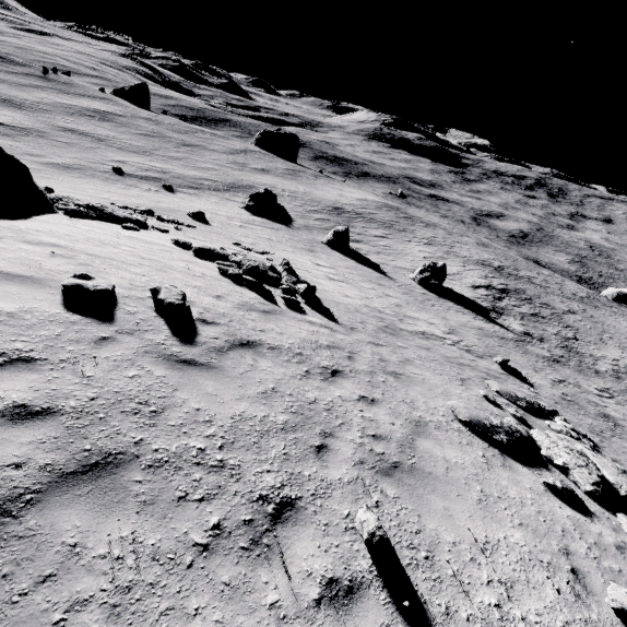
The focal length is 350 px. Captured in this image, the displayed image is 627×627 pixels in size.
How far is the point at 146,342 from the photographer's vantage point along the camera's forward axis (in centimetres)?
643

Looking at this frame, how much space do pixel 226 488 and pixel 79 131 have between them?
6461 centimetres

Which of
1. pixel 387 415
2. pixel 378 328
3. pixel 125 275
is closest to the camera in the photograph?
pixel 387 415

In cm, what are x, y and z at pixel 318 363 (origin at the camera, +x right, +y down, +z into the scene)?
(11, 119, 853)

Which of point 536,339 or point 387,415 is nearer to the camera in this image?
point 387,415

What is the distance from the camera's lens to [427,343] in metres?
15.1

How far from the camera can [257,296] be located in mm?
11457

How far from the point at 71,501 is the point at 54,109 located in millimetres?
80680

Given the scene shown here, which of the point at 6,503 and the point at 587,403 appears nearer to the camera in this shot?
the point at 6,503

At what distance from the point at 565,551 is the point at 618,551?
1.53m

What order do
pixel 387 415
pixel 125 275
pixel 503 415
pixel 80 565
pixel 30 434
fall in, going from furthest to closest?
pixel 503 415 → pixel 125 275 → pixel 387 415 → pixel 30 434 → pixel 80 565

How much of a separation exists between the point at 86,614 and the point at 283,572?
1787 mm

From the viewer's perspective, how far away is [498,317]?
27.4m

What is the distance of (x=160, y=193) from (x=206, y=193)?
6.61 m

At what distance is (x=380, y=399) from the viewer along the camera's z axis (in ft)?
26.5

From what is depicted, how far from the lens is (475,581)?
4.58 metres

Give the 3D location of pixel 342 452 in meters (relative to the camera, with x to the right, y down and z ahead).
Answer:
(0.47, 2.28, 5.82)

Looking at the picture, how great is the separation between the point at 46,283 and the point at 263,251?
1427cm

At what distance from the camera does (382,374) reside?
9578mm

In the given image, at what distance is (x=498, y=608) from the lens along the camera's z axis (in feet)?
14.2

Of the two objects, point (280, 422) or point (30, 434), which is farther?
point (280, 422)

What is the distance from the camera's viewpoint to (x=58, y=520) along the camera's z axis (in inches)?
131

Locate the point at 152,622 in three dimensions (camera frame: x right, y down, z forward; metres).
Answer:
(-1.35, 2.57, 2.98)
